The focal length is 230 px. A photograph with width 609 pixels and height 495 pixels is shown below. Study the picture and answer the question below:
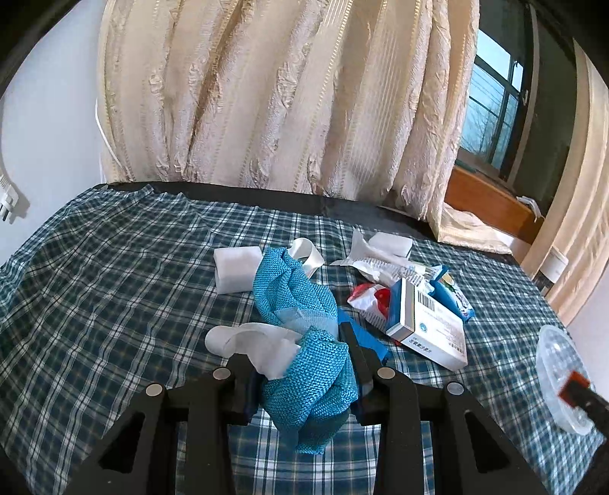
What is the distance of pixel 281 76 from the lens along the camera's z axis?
0.284m

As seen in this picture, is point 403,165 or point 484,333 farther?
point 403,165

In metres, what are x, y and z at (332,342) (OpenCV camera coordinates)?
(0.010, 0.028, 0.083)

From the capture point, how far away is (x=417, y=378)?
0.184 metres

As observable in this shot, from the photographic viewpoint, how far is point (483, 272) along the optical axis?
0.388 meters

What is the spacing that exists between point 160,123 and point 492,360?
2.164ft

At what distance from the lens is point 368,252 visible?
0.927ft

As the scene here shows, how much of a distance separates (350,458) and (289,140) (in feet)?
1.554

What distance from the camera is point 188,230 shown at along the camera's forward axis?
304 millimetres

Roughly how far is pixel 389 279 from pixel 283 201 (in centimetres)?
26.3

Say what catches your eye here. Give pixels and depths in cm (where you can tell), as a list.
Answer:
- bed [94, 289]
- white medicine box [428, 328]: 19.1 cm

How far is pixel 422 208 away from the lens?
0.402 meters

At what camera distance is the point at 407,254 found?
12.00 inches

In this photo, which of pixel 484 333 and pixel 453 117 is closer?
pixel 484 333

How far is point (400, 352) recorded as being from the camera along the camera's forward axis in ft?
0.682

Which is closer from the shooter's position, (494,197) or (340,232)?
(340,232)

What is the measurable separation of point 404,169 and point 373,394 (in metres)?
0.396

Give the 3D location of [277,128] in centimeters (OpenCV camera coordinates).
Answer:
(-5.1, -24.4, 35.9)
